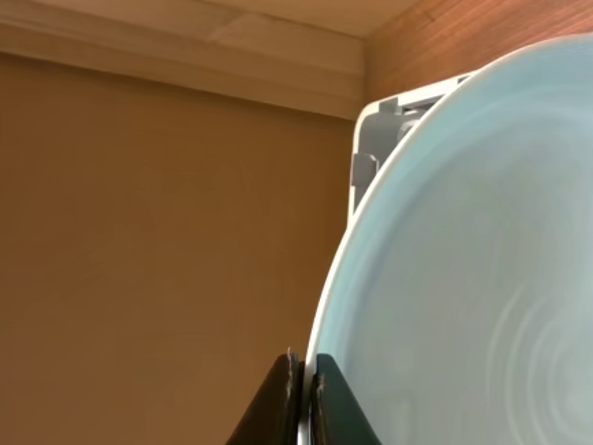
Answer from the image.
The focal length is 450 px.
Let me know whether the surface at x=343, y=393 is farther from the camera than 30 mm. yes
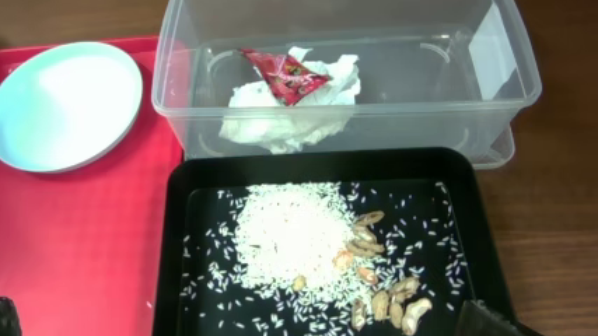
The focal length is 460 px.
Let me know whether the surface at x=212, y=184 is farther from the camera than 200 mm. yes
